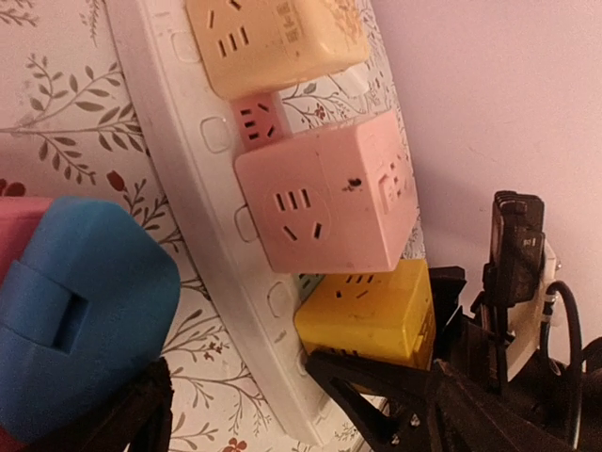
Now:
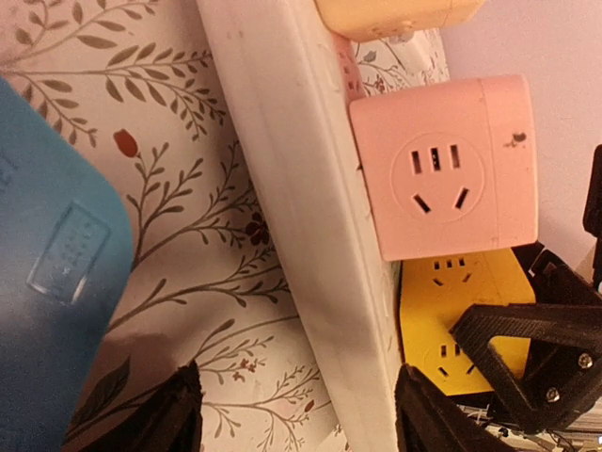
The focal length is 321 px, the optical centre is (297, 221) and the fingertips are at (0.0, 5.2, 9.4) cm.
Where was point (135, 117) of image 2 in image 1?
[121, 161]
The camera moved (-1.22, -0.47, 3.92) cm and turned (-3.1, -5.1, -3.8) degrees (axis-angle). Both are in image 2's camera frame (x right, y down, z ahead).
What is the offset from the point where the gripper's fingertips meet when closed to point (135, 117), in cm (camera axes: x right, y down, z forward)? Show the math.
Match in image 1: (121, 161)
Lens distortion: too large to triangulate
Depth by eye: about 8.8 cm
Right of the camera: about -5.1 cm
Down from the camera: about -3.3 cm
Offset = (right, down, depth) - fingertips = (-5.1, -3.3, 8.8) - (0.0, 5.2, 9.4) = (-5.1, -8.5, -0.6) cm
Between the fingers? no
